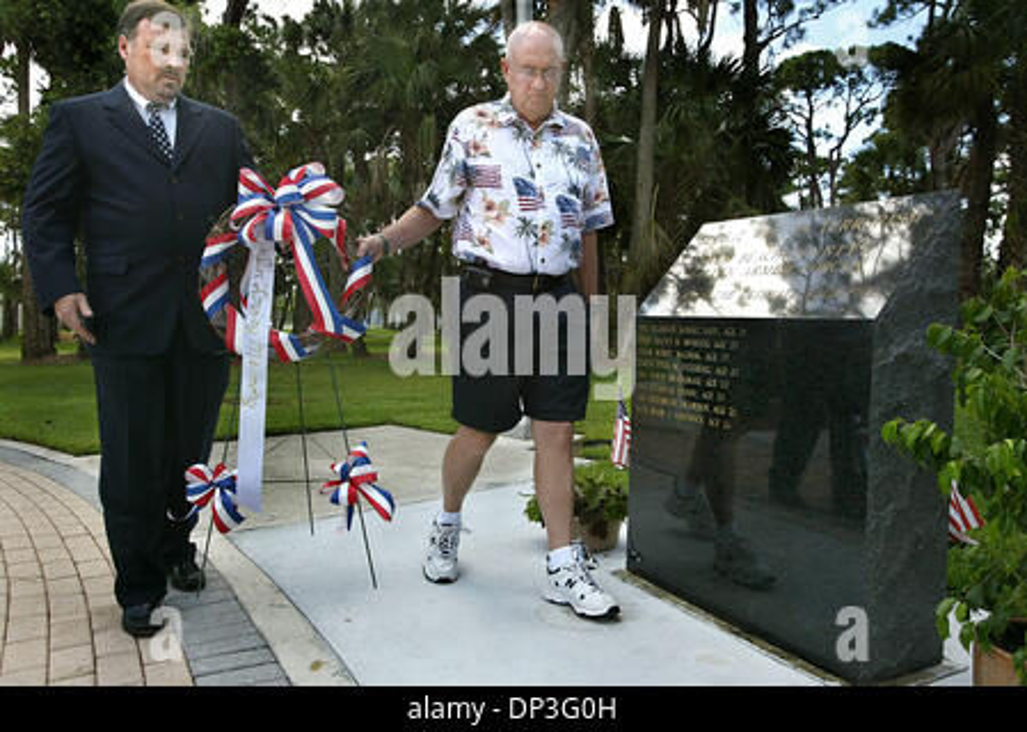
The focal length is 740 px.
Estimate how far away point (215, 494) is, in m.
2.518
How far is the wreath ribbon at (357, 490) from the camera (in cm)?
272.9
